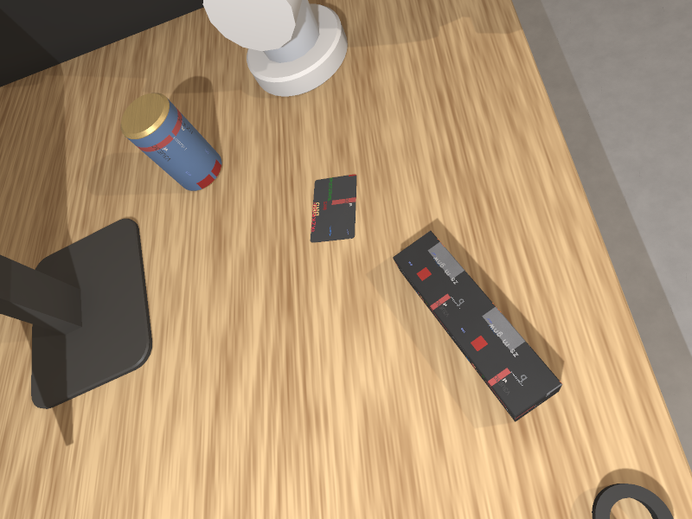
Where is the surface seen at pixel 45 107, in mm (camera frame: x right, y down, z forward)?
(-532, -269, 843)

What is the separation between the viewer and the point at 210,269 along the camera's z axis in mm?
583

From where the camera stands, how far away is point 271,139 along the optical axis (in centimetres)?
63.9

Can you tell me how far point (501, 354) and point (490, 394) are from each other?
4.9 centimetres

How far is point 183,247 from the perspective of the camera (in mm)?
610

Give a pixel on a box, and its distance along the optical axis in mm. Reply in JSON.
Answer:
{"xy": [477, 327], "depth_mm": 416}

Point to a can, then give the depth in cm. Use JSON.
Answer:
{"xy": [171, 141], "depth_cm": 55.9}

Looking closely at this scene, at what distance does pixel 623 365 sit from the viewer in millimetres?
404

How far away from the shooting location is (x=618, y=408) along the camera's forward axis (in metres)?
0.393

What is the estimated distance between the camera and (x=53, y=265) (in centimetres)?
65.8

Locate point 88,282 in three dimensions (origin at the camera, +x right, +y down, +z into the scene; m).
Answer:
(-0.337, 0.030, 0.624)

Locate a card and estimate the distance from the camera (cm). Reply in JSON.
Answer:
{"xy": [334, 208], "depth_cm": 56.1}

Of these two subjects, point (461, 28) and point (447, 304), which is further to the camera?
point (461, 28)

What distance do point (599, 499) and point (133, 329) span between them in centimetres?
50.2

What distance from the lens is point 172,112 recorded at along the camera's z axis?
550 millimetres

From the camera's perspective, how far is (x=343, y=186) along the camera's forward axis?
569 millimetres

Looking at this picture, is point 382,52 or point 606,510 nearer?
point 606,510

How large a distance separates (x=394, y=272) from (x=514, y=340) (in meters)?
0.147

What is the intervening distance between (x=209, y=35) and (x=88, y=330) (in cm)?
49.9

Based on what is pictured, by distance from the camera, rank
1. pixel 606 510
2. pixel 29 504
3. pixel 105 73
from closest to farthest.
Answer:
pixel 606 510
pixel 29 504
pixel 105 73

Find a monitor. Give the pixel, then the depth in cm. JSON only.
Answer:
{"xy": [82, 312], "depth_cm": 60.6}
